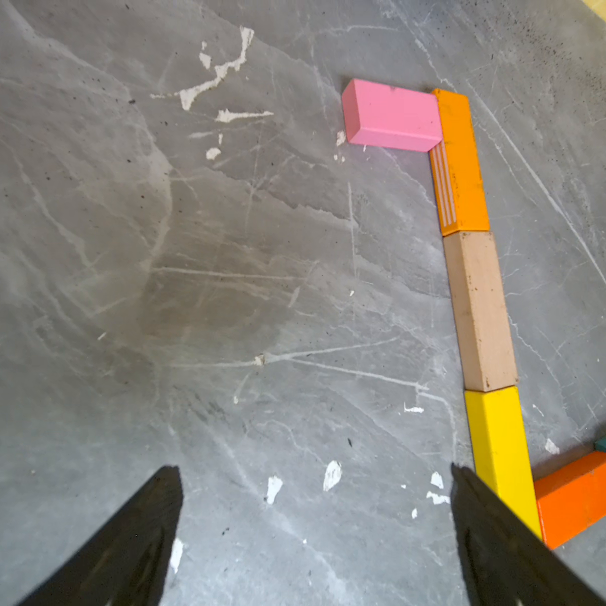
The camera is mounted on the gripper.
width across the light orange wooden block @ (490, 372):
0.032 metres.
distance camera to the dark orange wooden block @ (581, 491):
0.213 metres.
